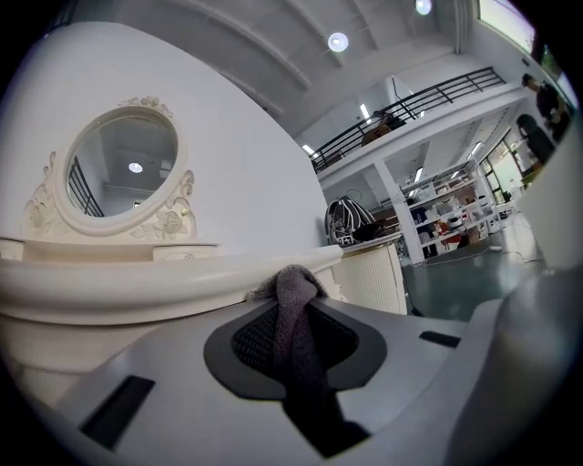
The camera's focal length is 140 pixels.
extra depth of the surface at (329, 280) over the cloth @ (293, 289): 0.5 ft.
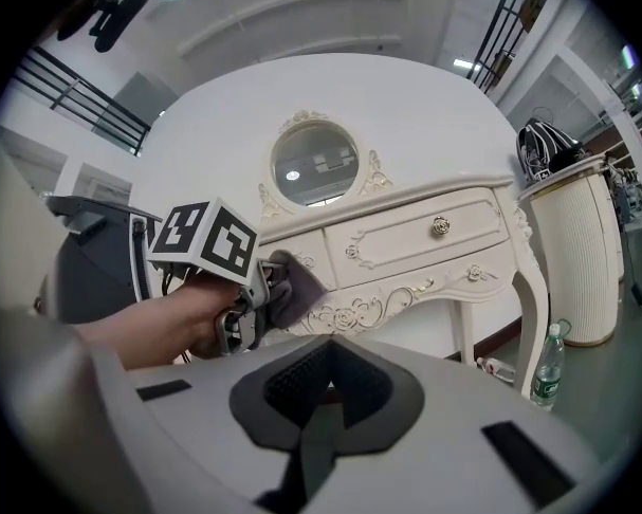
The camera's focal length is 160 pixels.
extra depth of the surface at (307, 261) over the surface at (252, 243): 0.4 ft.
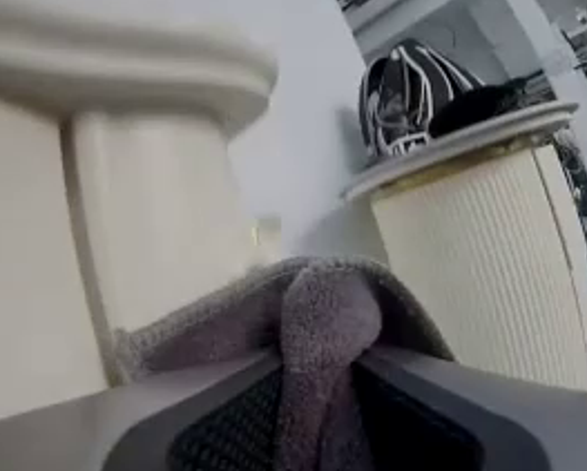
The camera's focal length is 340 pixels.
extra depth of the surface at (295, 170) over the surface at (476, 407): 2.5 ft.
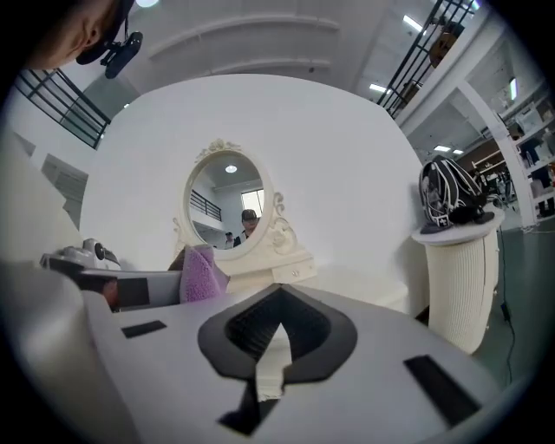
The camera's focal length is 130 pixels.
extra depth of the surface at (172, 147) over the cloth @ (200, 272): 2.0 ft.
